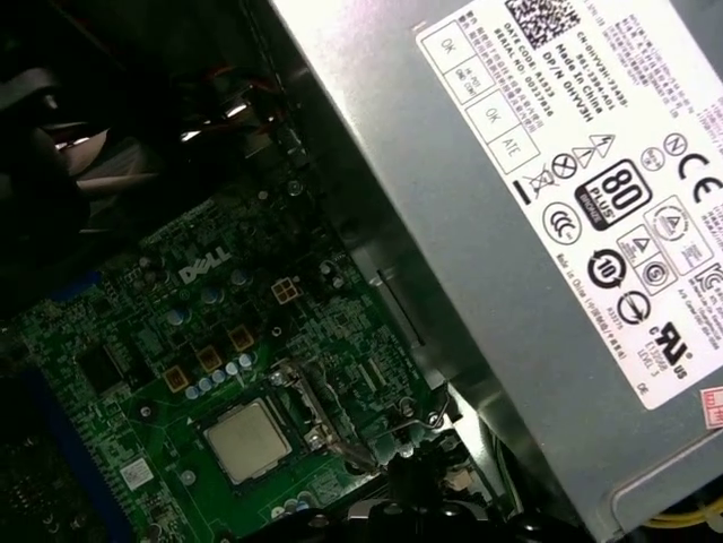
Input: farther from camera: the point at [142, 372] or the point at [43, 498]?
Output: point at [142, 372]
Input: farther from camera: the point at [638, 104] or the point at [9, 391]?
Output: point at [9, 391]
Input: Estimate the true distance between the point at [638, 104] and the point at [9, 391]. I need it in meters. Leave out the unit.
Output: 0.254
